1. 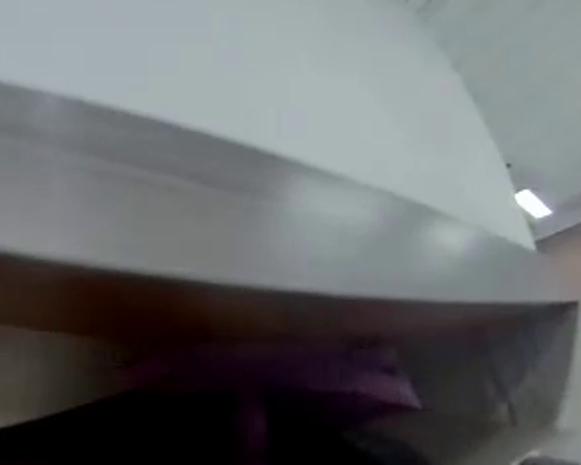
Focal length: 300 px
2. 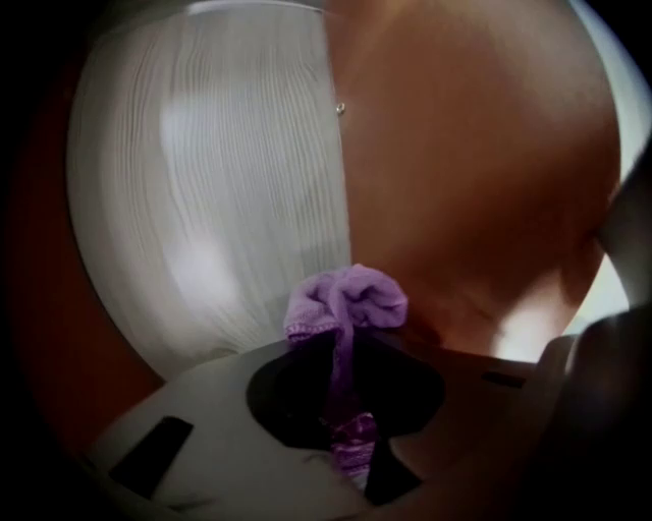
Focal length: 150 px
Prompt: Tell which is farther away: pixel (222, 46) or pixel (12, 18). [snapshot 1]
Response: pixel (222, 46)

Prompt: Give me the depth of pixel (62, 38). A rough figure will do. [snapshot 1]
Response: approx. 173 mm

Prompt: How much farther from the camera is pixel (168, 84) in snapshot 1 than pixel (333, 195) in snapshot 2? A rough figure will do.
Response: 117 mm

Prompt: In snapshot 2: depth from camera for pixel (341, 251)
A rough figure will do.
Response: approx. 121 mm

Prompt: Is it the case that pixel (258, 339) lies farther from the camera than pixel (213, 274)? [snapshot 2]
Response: yes

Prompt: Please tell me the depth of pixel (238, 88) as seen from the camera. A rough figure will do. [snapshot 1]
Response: approx. 272 mm

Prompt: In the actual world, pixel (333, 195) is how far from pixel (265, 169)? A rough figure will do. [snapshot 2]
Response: approx. 49 mm

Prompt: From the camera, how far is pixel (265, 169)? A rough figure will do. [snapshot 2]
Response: approx. 80 mm

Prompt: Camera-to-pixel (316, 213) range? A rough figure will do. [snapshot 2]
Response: approx. 103 mm

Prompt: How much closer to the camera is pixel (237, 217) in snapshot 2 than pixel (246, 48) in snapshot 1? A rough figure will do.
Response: 230 mm

